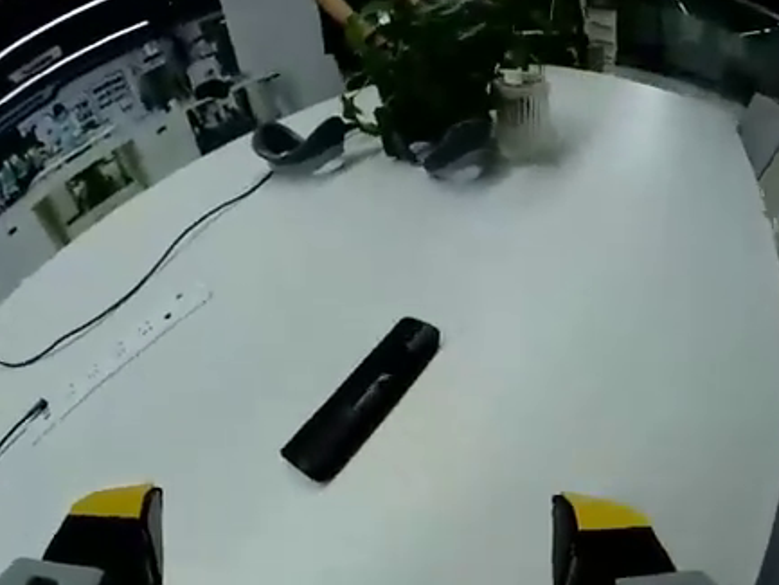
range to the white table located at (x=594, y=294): 30.4 centimeters
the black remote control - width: 4.2 centimeters
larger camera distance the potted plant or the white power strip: the potted plant
